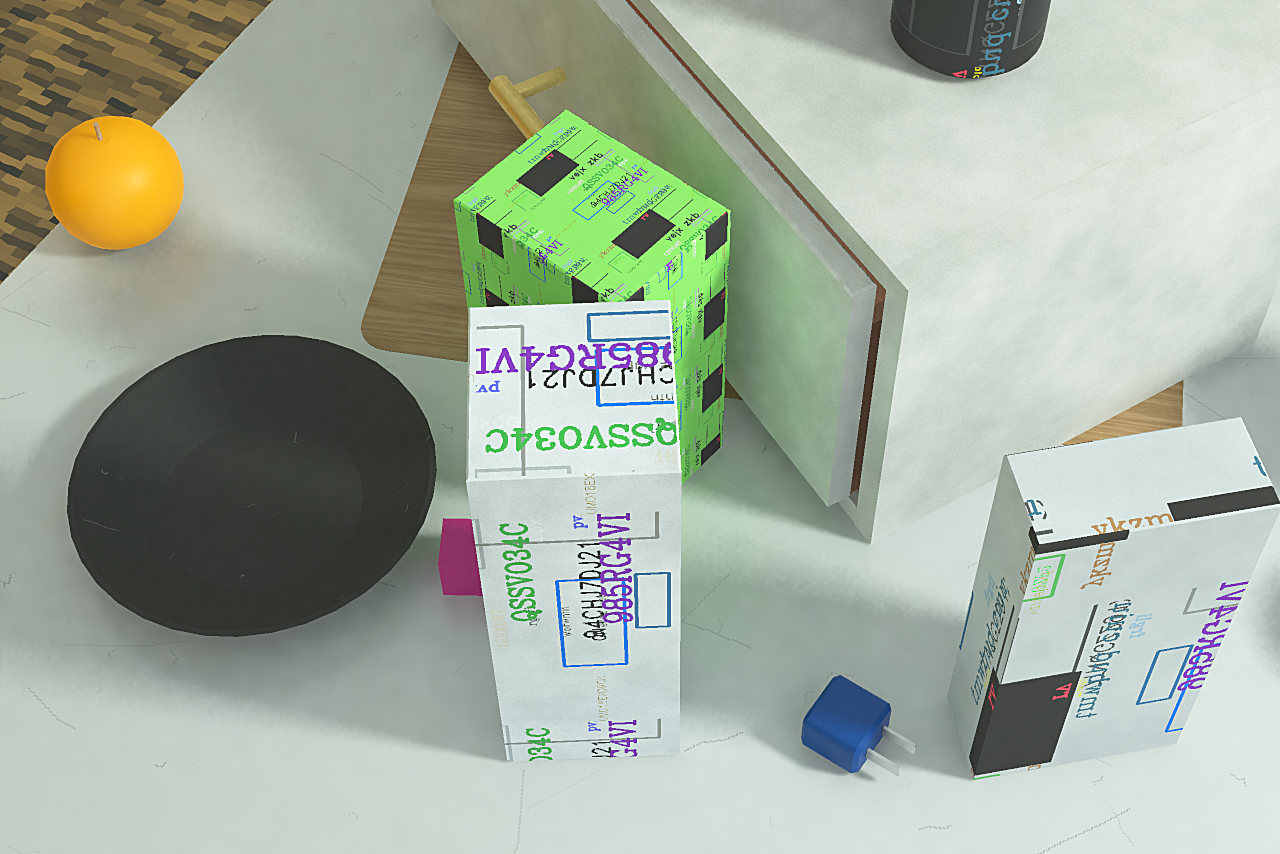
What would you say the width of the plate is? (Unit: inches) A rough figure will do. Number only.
7
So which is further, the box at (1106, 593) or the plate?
plate
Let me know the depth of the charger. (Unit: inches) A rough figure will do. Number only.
32
